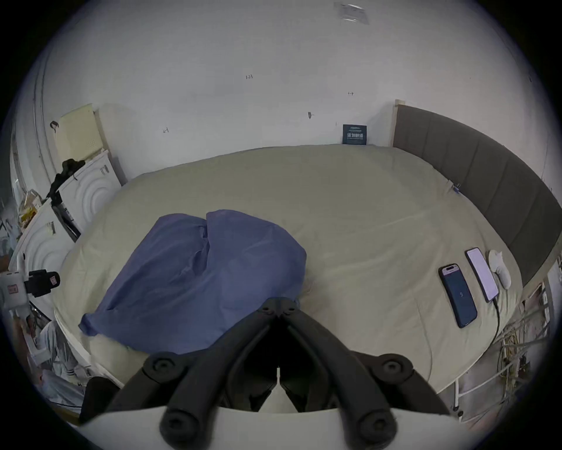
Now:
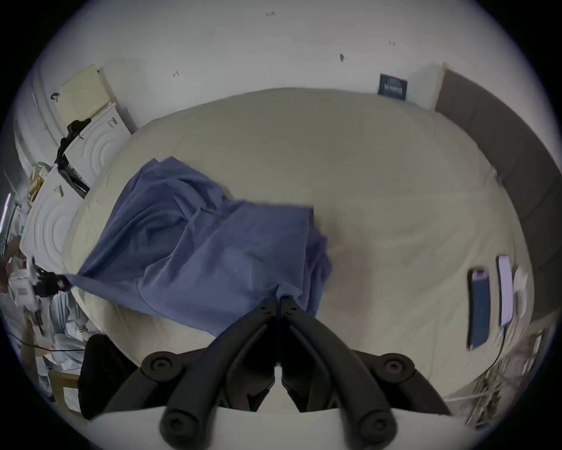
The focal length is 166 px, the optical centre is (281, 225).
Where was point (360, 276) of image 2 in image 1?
[344, 291]
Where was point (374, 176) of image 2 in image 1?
[344, 217]
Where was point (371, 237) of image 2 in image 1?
[347, 262]
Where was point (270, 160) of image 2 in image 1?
[260, 215]
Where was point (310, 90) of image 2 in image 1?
[285, 148]
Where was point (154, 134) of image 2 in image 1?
[147, 187]
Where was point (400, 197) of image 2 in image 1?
[367, 229]
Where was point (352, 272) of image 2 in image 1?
[338, 290]
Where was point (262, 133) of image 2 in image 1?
[250, 191]
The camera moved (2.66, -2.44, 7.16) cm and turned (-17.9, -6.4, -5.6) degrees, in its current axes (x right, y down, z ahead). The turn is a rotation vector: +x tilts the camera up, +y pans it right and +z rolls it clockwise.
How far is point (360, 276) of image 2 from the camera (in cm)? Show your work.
Match in image 1: (344, 291)
Lens distortion: too large to triangulate
Depth by eye ≈ 19.9 cm
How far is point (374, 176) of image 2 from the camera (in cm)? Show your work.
Match in image 1: (344, 217)
Lens distortion: too large to triangulate
Depth by eye ≈ 27.8 cm
